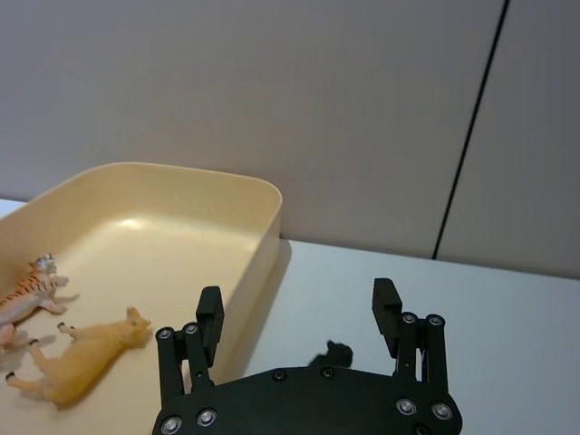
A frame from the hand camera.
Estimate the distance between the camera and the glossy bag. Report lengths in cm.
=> I can't find the glossy bag in this picture.
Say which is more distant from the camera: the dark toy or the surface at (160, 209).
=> The surface at (160, 209)
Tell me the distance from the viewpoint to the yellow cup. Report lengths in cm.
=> I can't see the yellow cup here.
